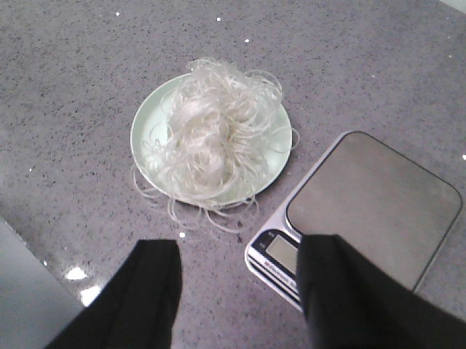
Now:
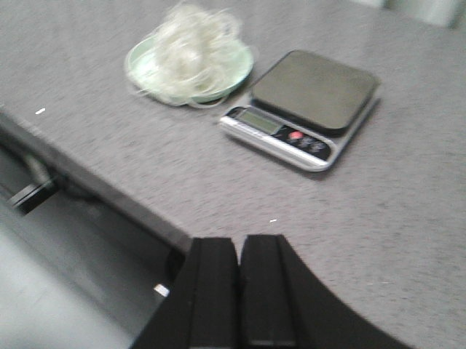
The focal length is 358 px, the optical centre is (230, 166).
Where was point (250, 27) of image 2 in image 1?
[295, 54]
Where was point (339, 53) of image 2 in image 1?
[410, 112]
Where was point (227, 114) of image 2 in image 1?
[254, 243]
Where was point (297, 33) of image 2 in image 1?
[357, 68]
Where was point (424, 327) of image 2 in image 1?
out of view
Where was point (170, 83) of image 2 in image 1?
[185, 185]
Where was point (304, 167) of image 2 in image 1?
out of view
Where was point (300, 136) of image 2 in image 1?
hidden
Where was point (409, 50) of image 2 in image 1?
out of view
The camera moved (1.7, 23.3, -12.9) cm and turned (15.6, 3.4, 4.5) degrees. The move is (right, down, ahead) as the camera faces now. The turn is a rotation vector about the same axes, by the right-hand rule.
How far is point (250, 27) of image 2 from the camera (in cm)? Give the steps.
Same point in image 1: (295, 54)
Lens distortion: small
Without the rotation = (295, 54) rotated by (-15.6, -3.4, -4.5) degrees = (266, 152)
Shift in y = 152 - 27 = 125 px
Pixels from centre = 152 - 166 = -14 px
Depth = (focal length * move down - pixels from centre * move ahead) / shift = (358 * 23.3 - (-14) * (-12.9)) / 125 = (8341.4 - 180.6) / 125 = 8160.8 / 125 = 65.3 cm
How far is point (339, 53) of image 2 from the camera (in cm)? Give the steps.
Same point in image 1: (410, 112)
Lens distortion: small
Without the rotation = (410, 112) rotated by (-15.6, -3.4, -4.5) degrees = (382, 197)
Shift in y = 197 - 53 = 144 px
Pixels from centre = 197 - 166 = 31 px
Depth = (focal length * move down - pixels from centre * move ahead) / shift = (358 * 23.3 - 31 * (-12.9)) / 144 = (8341.4 - (-399.9)) / 144 = 8741.3 / 144 = 60.7 cm
